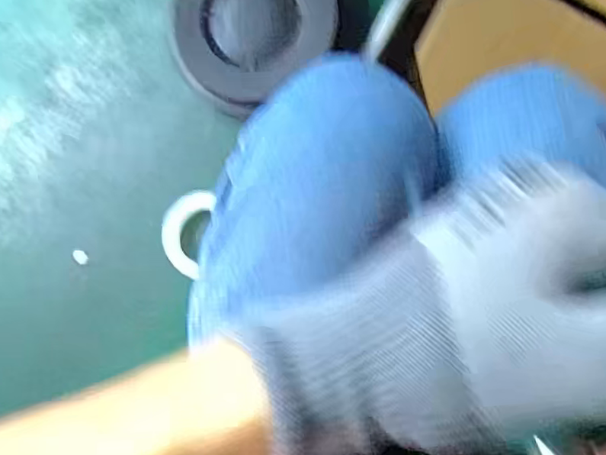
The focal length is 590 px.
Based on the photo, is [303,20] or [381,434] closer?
[381,434]

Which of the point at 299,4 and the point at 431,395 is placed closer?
the point at 431,395

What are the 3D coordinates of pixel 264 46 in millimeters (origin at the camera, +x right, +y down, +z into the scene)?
(-26, -120, 397)

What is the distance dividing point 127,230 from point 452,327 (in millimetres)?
321

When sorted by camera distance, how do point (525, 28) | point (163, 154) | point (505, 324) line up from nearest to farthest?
point (505, 324), point (525, 28), point (163, 154)

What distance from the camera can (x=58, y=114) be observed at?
0.437m

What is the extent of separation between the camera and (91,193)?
1.429 ft

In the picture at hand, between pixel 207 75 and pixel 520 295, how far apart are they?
0.298 meters

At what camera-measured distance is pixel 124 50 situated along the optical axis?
432mm

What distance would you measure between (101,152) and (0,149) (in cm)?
7.8

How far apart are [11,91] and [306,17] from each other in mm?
224

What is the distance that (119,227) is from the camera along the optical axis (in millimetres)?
434

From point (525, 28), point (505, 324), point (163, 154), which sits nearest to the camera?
point (505, 324)

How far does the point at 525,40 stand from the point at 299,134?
180 mm

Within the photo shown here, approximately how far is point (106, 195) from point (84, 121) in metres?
0.055

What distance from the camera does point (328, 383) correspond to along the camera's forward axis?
0.550 ft

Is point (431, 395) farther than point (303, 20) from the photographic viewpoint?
No

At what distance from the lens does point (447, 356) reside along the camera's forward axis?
0.160 metres

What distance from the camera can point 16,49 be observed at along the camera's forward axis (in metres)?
0.439

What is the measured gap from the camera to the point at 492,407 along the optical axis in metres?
0.156

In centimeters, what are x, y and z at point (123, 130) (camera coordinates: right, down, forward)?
(-12.8, -6.9, 43.2)

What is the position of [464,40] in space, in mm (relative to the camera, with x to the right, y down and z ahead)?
(103, -119, 376)

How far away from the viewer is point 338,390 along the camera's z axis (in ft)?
0.548
